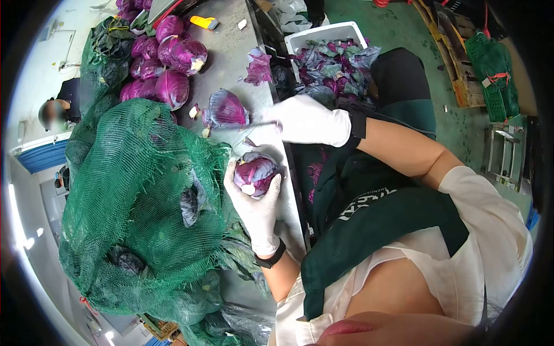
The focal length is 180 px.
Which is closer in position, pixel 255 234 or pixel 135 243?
pixel 255 234

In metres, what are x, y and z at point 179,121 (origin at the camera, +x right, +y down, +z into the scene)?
(-0.275, -0.140, 0.451)

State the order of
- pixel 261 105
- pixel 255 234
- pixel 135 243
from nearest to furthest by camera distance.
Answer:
pixel 255 234
pixel 261 105
pixel 135 243

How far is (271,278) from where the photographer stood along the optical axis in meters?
0.321

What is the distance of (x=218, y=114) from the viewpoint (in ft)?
1.264

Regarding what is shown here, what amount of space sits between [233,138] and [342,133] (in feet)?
0.843

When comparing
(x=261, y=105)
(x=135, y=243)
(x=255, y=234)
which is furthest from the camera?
(x=135, y=243)

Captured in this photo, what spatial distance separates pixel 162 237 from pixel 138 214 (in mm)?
146

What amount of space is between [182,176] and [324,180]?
1.341ft

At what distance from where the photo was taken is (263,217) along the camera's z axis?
0.975 feet

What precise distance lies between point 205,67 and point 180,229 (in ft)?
1.506

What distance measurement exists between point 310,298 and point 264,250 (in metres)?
0.134

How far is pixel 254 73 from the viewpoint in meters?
0.349

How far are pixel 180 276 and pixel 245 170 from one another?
372mm

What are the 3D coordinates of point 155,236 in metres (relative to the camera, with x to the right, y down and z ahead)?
(-0.360, 0.204, 0.422)

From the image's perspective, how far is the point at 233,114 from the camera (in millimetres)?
390

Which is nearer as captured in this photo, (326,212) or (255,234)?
(255,234)

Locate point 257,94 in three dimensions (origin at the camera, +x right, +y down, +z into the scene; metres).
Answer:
(-0.035, -0.163, 0.362)

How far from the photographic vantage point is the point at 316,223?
451mm

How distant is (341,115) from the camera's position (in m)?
0.247

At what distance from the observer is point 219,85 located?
39.7 cm

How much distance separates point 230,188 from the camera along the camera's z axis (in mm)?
305

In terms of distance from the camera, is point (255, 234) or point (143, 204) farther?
point (143, 204)
